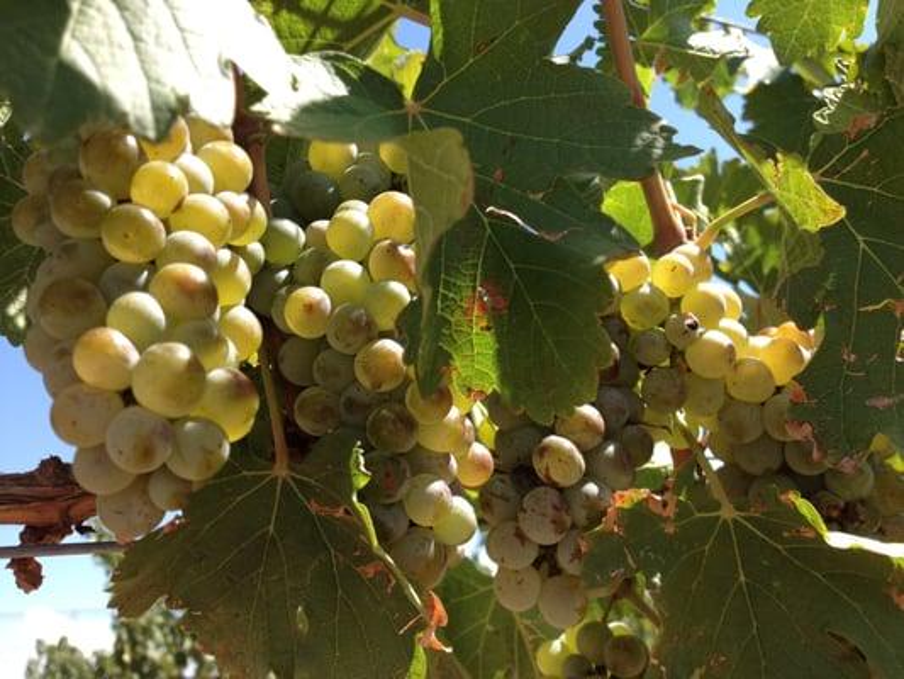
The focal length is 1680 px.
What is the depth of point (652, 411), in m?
0.52
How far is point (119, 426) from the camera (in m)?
0.40
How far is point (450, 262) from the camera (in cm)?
46.9
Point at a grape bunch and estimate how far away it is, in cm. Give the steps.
Pixel: (368, 352)
Edges: (311, 145), (436, 583)
Size in the image = sqrt((436 - 311)^2 + (583 - 145)^2) = 455 px
Physical size ≈ 12.6 cm
Depth = focal length * physical size / size in the image = 1680 * 12.6 / 455 = 46.5 cm
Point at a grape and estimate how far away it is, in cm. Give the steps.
Pixel: (83, 415)
Edges: (53, 428), (121, 398)
Size in the image = sqrt((121 - 53)^2 + (428 - 398)^2) = 74 px
Physical size ≈ 1.8 cm
Depth = focal length * physical size / size in the image = 1680 * 1.8 / 74 = 40.9 cm
